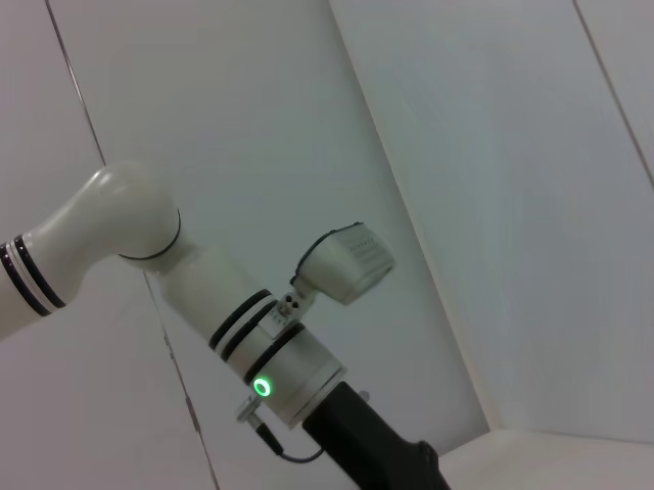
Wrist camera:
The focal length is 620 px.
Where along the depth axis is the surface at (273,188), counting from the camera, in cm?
around 86.1 cm
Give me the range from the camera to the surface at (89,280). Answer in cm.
around 75.2 cm
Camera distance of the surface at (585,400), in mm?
around 724 mm
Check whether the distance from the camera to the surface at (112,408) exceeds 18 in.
yep
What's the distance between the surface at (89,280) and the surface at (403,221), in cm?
around 44.5 cm
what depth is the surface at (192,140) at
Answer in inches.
around 32.6 in
